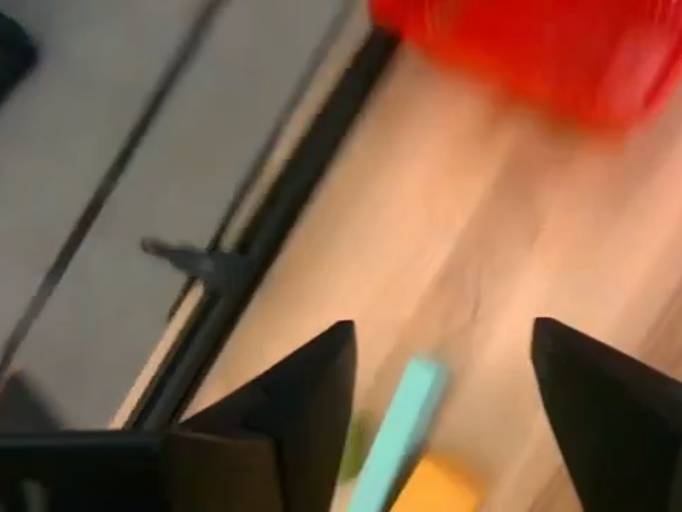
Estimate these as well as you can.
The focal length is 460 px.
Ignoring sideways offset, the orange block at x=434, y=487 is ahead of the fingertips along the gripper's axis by 7.2 cm.
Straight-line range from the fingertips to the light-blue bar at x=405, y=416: 11.1 cm.
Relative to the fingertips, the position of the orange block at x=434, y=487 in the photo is lower.
